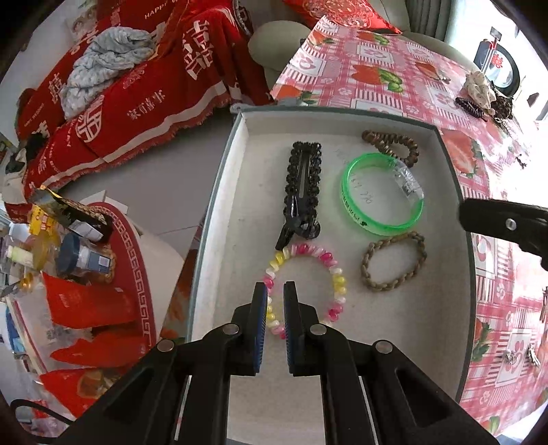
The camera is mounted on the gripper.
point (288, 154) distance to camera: 19.6 centimeters
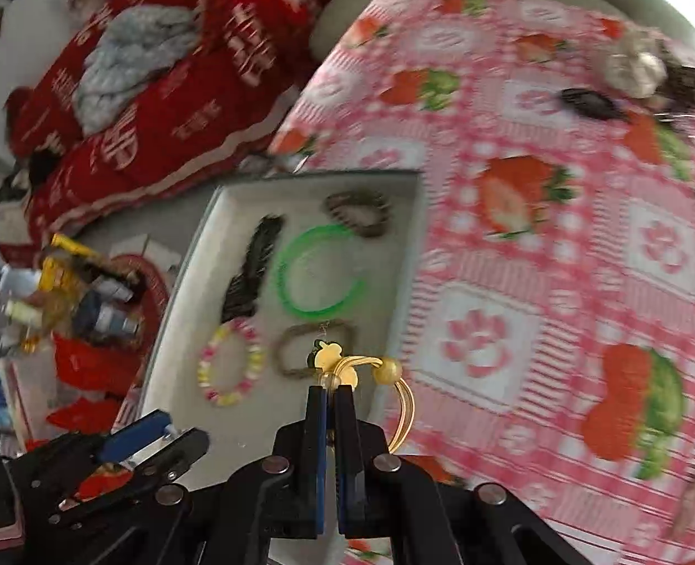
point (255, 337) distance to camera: 26.5 centimeters
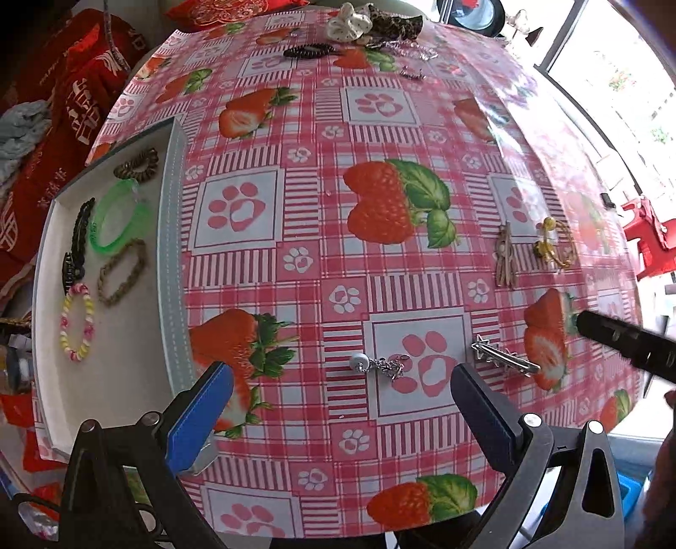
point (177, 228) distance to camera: 17.0 centimeters
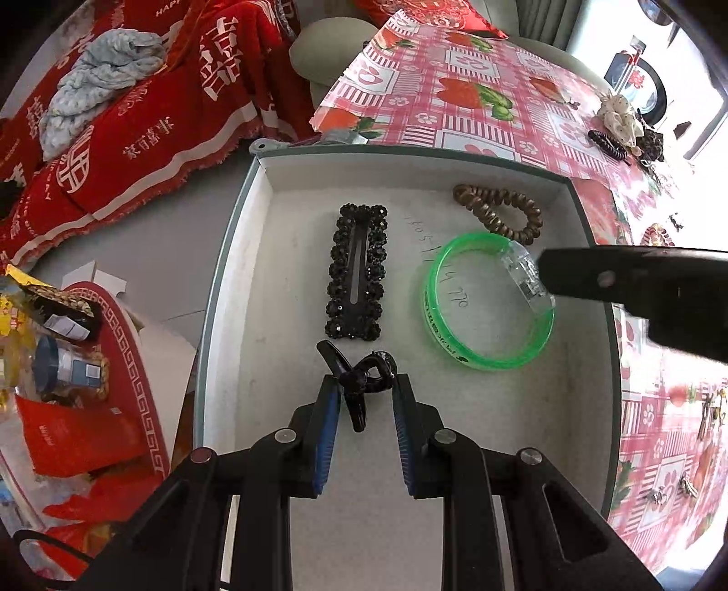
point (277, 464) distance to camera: 6.3 centimeters
